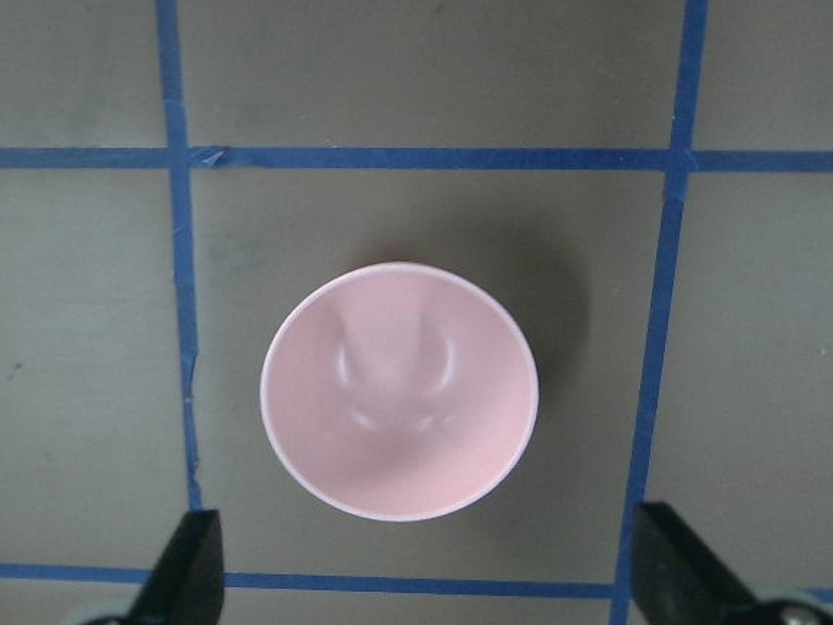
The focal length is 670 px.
The distance from the fingertips to the bowl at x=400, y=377 is 17.8 centimetres.
